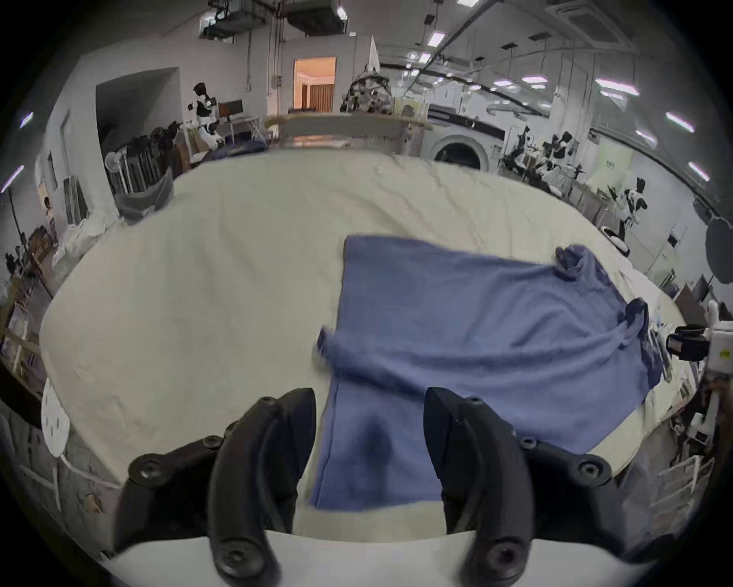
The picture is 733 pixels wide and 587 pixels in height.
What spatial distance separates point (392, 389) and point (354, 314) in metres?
0.086

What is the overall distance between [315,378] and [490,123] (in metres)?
1.714

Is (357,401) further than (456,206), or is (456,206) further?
(456,206)

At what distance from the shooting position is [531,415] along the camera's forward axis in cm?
15.7

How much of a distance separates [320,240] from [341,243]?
0.031m

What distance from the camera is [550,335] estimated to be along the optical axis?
229 millimetres

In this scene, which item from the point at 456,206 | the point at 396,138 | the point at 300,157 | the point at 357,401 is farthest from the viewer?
the point at 396,138

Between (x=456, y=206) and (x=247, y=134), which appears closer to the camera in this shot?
(x=456, y=206)

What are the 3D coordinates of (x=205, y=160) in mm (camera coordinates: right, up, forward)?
(-679, 564, 635)

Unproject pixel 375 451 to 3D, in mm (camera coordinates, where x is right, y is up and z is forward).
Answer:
(7, -123, 142)

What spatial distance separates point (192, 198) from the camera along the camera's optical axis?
1.266 feet

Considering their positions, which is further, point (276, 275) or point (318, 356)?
point (276, 275)

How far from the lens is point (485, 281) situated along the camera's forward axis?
0.283m

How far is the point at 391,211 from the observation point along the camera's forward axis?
1.277 ft

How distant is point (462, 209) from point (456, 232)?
12.5 centimetres

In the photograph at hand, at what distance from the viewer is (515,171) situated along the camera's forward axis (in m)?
4.701

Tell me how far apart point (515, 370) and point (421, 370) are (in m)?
0.114

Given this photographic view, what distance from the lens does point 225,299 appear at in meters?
0.215

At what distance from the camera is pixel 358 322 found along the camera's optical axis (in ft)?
0.721

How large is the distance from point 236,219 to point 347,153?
1.950ft

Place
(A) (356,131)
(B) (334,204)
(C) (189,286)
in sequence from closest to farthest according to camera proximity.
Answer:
(C) (189,286), (B) (334,204), (A) (356,131)

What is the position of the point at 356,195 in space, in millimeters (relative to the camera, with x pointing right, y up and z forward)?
(-22, 205, 424)

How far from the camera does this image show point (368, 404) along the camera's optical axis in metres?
0.167
